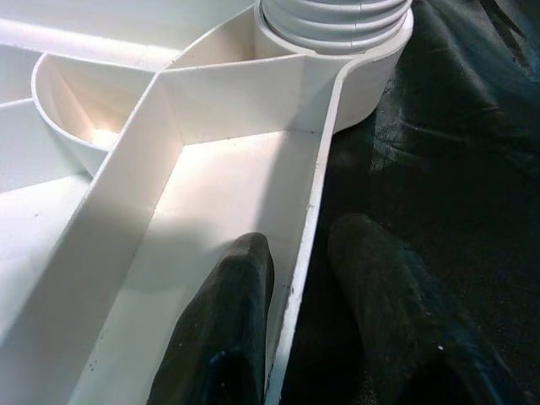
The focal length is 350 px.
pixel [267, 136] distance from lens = 16 cm.
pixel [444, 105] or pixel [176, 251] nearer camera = Pixel [176, 251].
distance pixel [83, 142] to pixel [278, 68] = 8 cm.
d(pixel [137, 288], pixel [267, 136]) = 8 cm.
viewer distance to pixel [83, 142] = 13 cm.
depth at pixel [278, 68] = 13 cm.
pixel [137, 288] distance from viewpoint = 12 cm.
